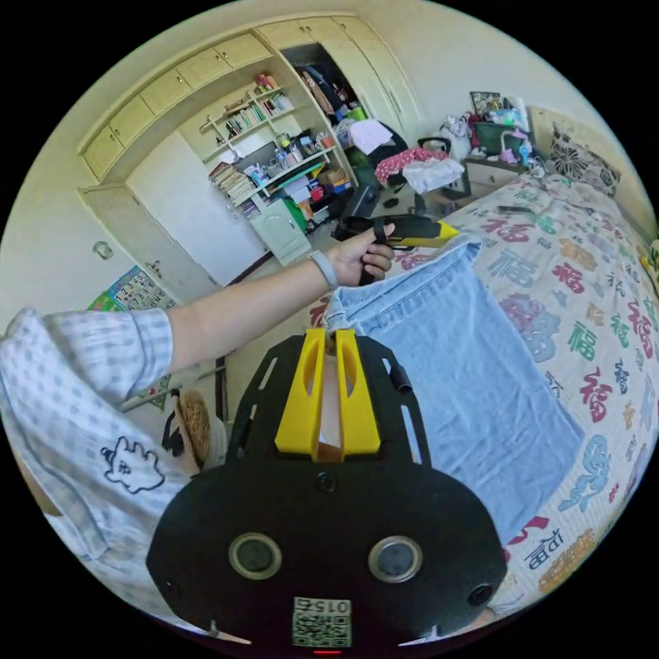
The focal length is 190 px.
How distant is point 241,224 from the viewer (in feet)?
8.567

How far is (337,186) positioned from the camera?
210.6 cm

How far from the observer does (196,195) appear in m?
2.007

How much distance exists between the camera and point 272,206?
209.4 cm

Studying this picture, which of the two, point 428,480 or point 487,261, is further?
point 487,261

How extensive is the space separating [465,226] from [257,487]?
113.9 centimetres

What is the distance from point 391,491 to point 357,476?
0.011 metres

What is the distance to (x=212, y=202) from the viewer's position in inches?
85.67

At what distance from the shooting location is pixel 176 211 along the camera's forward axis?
2015 mm

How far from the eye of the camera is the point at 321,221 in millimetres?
3000

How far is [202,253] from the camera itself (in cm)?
266.6

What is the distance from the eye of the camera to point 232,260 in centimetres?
298.8

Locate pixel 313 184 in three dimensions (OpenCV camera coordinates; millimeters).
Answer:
(-261, -2273, 2390)

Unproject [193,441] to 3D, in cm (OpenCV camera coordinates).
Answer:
(-68.7, 52.6, 73.5)

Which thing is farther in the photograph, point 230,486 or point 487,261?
point 487,261

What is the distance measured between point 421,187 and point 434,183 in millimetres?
109

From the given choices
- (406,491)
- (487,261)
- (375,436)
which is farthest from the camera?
(487,261)

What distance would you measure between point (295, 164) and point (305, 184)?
1.626 feet

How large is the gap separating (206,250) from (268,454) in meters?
3.631

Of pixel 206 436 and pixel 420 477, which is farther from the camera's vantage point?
pixel 206 436

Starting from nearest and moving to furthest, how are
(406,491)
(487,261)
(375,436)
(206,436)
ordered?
(406,491) → (375,436) → (487,261) → (206,436)

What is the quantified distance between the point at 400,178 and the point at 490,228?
999mm

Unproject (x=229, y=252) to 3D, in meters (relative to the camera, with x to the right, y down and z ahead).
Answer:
(-1.729, -1.410, 2.873)
